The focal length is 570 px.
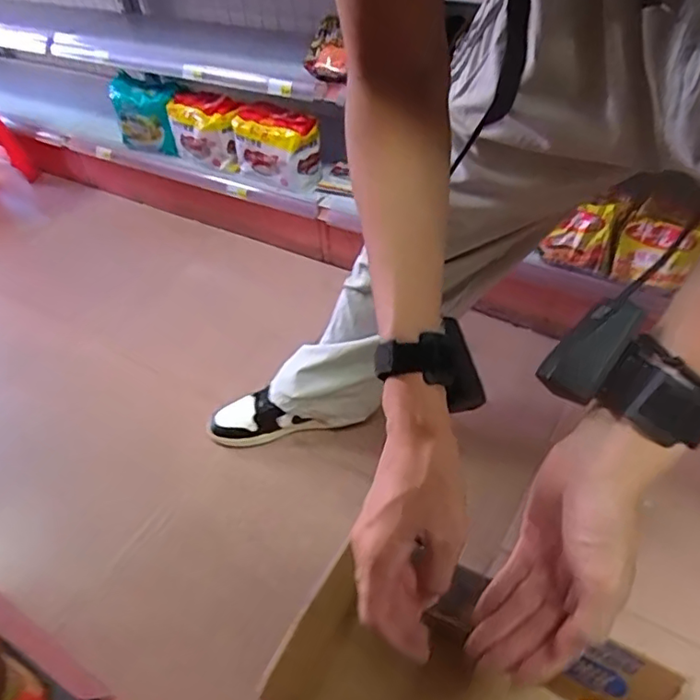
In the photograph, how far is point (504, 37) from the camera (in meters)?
0.535

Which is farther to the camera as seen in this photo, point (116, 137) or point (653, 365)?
point (116, 137)

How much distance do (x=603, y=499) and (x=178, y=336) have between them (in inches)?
47.95

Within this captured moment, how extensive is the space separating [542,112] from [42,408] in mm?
1196

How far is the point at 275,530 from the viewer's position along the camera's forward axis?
35.69 inches

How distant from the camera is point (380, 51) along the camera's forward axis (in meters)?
0.356

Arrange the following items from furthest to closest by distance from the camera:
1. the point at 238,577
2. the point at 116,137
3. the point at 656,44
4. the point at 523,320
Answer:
the point at 116,137 > the point at 523,320 > the point at 238,577 > the point at 656,44

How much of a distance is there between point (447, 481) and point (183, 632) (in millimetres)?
617

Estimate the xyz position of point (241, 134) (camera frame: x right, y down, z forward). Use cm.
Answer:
(-23.8, -47.3, 126.0)

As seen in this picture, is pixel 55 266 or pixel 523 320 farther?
pixel 55 266

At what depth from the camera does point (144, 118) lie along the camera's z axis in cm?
133.9

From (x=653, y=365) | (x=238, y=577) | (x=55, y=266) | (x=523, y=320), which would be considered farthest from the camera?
(x=55, y=266)

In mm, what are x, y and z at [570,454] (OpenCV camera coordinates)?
(141, 67, 366)

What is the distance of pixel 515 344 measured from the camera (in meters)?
1.159

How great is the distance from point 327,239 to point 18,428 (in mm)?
795

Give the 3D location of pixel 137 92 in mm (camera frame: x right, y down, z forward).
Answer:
(-514, -623, 1387)

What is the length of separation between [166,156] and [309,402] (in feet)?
2.632

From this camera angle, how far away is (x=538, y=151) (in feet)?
1.888

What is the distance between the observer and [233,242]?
146.2 centimetres

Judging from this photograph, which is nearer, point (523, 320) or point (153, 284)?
point (523, 320)

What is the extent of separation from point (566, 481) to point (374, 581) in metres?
0.137

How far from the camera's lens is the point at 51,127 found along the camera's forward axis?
1496 mm

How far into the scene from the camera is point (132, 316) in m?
1.440
